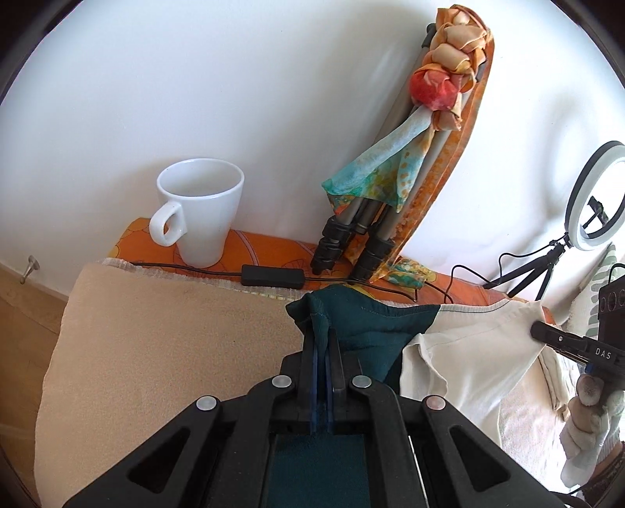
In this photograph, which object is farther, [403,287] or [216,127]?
[403,287]

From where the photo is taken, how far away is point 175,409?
134 mm

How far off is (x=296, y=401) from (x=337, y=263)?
232 mm

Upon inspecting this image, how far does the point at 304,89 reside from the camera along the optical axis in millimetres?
178

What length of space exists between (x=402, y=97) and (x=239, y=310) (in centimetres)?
23.3

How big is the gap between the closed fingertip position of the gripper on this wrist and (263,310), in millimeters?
100

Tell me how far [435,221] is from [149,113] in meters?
0.380

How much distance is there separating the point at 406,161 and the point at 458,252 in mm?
243

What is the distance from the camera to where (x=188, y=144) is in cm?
20.5

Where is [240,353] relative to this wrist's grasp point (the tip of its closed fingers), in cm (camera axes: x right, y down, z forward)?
(-6.2, 3.4, 5.2)

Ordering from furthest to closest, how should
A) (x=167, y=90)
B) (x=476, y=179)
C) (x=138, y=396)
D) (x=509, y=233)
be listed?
(x=509, y=233) → (x=476, y=179) → (x=167, y=90) → (x=138, y=396)

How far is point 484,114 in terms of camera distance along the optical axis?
0.590ft

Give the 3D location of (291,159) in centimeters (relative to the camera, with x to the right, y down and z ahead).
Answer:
(-2.4, -11.6, 23.4)

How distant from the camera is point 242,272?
240 millimetres

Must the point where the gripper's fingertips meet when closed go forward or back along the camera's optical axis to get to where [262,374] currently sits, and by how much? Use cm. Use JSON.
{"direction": "forward", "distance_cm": 4.5}

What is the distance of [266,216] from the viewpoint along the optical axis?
0.287m

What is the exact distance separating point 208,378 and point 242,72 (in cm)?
26.6

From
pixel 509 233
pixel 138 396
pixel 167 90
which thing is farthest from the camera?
pixel 509 233

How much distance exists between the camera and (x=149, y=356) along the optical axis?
0.152 m

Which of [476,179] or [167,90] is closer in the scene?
[167,90]

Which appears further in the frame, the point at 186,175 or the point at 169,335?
the point at 186,175

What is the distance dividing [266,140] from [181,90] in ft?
0.360

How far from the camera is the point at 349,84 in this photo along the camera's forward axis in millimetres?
175

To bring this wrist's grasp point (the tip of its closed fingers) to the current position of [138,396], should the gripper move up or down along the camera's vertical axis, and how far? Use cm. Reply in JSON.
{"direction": "down", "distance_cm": 6.2}

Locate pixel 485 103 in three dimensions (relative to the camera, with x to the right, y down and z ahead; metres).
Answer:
(0.192, -0.187, 0.168)

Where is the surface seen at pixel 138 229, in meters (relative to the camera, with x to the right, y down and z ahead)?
(-0.233, -0.054, 0.250)

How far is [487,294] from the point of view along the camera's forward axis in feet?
1.312
